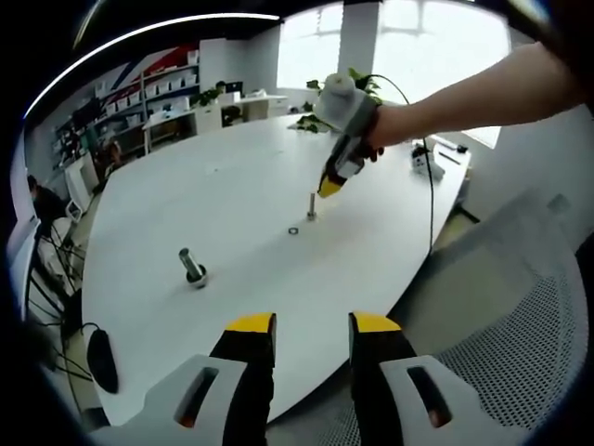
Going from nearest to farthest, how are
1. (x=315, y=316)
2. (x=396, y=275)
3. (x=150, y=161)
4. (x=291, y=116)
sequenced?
(x=315, y=316), (x=396, y=275), (x=150, y=161), (x=291, y=116)

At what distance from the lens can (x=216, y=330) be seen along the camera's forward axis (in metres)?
0.217

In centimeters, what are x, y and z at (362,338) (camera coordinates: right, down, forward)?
(2.5, 5.2, 7.9)

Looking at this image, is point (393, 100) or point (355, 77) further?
point (393, 100)

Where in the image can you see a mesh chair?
(506, 344)

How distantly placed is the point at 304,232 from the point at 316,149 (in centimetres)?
47.1

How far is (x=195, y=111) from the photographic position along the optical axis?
6.777 ft

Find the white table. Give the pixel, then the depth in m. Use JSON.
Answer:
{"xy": [223, 195], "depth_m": 0.447}

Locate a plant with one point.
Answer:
[360,82]

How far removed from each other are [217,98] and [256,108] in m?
0.760

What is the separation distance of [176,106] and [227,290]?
349.5 centimetres

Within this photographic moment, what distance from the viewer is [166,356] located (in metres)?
0.169

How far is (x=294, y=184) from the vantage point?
0.500m

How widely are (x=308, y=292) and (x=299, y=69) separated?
3.980 m

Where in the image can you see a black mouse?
(100, 356)

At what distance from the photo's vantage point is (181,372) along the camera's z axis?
46 mm

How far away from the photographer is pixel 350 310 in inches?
10.05

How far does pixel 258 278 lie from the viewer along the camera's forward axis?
28.7 cm

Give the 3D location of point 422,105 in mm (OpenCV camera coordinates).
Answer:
(148, -160, 190)

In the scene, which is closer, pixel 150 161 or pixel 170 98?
pixel 150 161

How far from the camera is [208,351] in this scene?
7.56 inches
